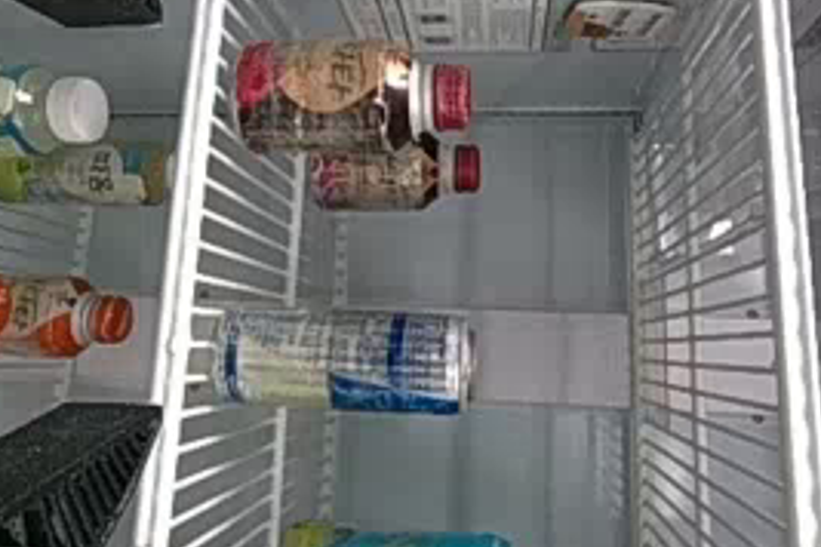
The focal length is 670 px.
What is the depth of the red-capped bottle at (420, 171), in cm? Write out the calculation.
True size ≈ 12.6 cm
Edge pixels: (315, 190), (479, 162)
Size in the image = √((479 - 315)² + (190 - 162)²) = 166 px
Depth = focal length × true size / size in the image = 670 × 12.6 / 166 = 50.9 cm
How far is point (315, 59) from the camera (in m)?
0.359
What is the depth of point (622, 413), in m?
0.609
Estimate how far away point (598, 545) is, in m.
0.591
